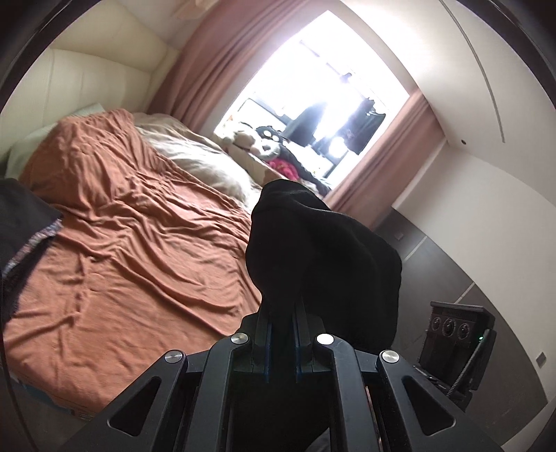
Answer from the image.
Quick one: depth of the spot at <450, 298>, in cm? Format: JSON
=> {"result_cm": 132.4}
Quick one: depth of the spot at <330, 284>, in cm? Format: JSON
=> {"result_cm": 12.0}
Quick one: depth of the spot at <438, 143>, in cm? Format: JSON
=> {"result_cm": 189.1}
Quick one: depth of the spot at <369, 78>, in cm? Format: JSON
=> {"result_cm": 169.2}
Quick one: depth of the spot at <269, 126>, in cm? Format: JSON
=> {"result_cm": 212.8}
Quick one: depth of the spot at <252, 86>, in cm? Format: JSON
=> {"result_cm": 157.9}
